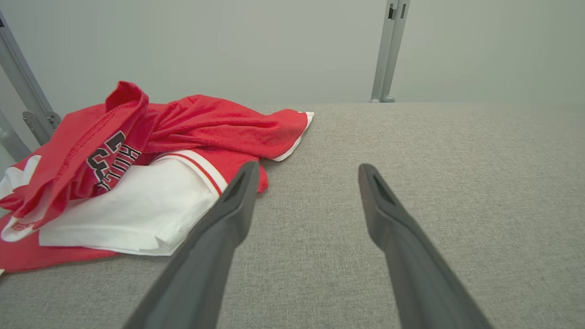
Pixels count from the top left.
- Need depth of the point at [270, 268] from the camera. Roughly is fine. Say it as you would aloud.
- nineteen centimetres
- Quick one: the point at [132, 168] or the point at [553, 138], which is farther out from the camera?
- the point at [553, 138]
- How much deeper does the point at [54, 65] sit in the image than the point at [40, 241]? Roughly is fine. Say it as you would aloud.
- forty-four centimetres
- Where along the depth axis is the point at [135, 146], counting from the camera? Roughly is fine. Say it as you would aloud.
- twenty-two centimetres
